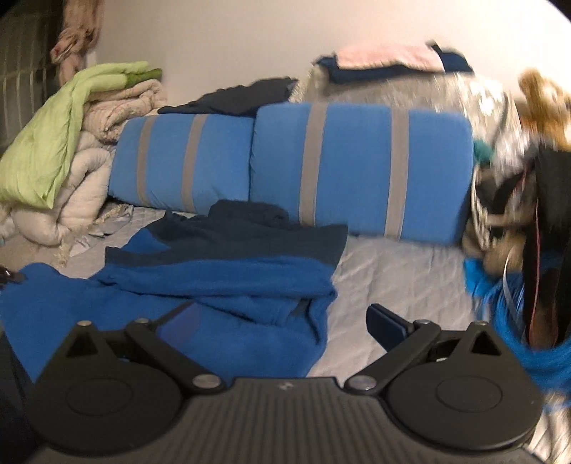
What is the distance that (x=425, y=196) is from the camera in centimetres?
54.7

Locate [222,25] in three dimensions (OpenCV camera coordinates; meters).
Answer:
(-0.257, -0.901, 0.802)

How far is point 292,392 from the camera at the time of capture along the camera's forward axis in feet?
0.17

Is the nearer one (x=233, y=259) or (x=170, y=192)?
(x=233, y=259)

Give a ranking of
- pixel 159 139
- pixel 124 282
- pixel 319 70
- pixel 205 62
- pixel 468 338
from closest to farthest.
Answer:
pixel 468 338 < pixel 124 282 < pixel 319 70 < pixel 159 139 < pixel 205 62

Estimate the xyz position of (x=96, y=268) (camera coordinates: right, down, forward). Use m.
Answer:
(-0.472, 0.064, 0.545)

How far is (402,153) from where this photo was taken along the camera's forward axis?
54.7 centimetres

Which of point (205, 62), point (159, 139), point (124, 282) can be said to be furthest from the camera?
point (205, 62)

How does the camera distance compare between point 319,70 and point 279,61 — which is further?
point 279,61

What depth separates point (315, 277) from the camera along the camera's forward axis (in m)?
0.46

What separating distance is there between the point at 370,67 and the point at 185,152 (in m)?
0.59

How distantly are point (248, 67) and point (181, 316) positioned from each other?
3.491ft

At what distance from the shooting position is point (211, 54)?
889 millimetres

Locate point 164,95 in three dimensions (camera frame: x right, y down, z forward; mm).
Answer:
(-572, -702, 1031)

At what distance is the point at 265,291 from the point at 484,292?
0.43 m

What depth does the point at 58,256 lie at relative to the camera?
0.58 meters

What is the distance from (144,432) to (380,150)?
25.11 inches

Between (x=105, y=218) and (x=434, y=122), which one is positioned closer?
(x=434, y=122)

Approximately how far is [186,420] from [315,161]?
2.103ft

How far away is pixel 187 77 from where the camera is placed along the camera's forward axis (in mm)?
976

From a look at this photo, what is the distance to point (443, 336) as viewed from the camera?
0.255 ft

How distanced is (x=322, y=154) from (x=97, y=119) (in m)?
0.84

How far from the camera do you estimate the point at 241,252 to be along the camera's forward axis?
549 mm
